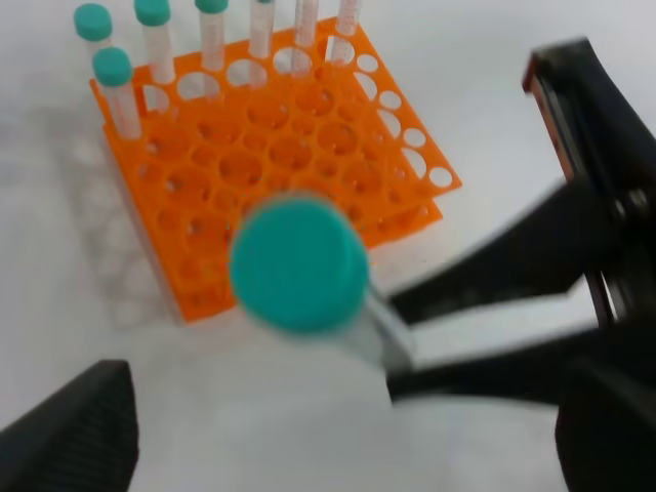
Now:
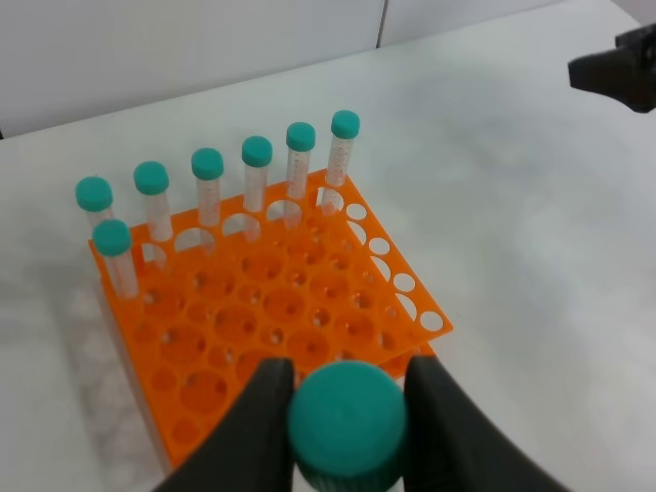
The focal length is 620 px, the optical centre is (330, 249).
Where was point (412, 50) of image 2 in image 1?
out of view
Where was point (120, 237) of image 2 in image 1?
[120, 65]
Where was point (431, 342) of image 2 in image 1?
[438, 198]
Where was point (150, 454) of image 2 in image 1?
[157, 295]
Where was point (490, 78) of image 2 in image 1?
out of view
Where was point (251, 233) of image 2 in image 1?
[257, 81]
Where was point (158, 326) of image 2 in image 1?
[162, 169]
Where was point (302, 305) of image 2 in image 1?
[309, 157]
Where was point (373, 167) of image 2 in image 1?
[386, 23]
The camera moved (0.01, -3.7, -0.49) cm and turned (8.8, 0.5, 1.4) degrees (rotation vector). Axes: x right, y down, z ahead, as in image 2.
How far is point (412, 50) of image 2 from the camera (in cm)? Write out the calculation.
In image 1: out of view, so can't triangulate
Depth by eye ≈ 69.6 cm
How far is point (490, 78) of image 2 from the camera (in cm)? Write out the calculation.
In image 1: out of view, so can't triangulate
Depth by eye ≈ 68.7 cm
